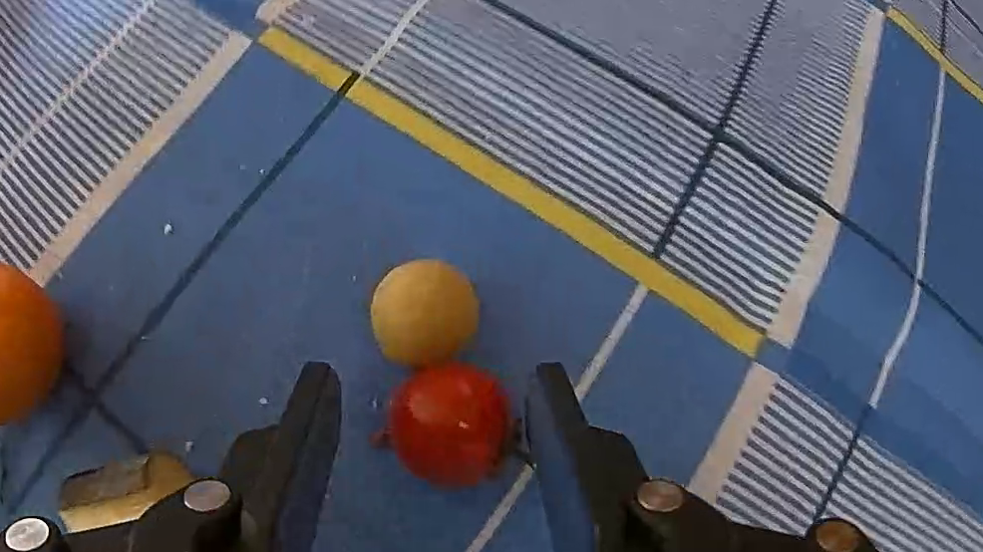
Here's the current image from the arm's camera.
Operator: Is the red fruit at (447, 413) less wide than 5.1 centimetres?
(A) No (B) Yes
Robot: B
Operator: To drag the small tan round fruit at (425, 304) across to the red fruit at (447, 413), does it go up or down in the image?
(A) down (B) up
Robot: A
